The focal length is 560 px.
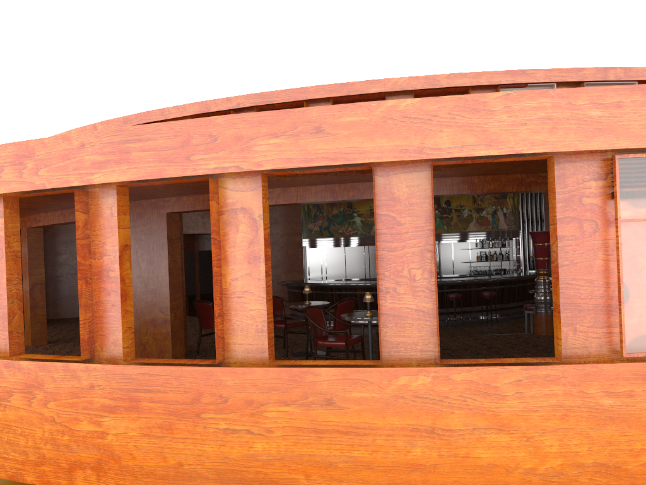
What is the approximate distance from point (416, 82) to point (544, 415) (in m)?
4.24

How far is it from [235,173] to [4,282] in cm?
261

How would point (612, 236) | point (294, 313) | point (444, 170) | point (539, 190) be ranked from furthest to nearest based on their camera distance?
point (294, 313) > point (539, 190) > point (444, 170) > point (612, 236)

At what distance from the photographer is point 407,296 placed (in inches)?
164

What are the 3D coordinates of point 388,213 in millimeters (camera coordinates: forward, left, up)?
(4189, -489, 278)

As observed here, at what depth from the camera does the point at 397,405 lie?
13.0 feet

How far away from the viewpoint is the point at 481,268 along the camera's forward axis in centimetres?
1628

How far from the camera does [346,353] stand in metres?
6.09

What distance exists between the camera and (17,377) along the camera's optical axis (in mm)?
4878

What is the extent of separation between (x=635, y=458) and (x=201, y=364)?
323 cm

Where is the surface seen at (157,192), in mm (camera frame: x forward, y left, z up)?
(6859, 2030, 710)

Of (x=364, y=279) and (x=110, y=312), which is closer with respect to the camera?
(x=110, y=312)

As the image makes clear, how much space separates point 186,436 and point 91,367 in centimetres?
100

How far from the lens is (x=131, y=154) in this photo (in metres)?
4.44

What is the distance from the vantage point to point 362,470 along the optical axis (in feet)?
13.2

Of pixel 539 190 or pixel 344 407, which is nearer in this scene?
pixel 344 407

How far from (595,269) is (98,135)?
3964mm

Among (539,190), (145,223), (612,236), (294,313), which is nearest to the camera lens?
(612,236)

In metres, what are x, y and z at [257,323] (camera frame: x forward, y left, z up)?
(4.40, 0.52, -0.57)

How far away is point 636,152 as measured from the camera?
4.03 m

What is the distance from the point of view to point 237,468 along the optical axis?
13.8 feet

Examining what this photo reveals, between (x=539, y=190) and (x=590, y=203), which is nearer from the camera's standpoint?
(x=590, y=203)

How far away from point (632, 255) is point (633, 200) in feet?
1.27
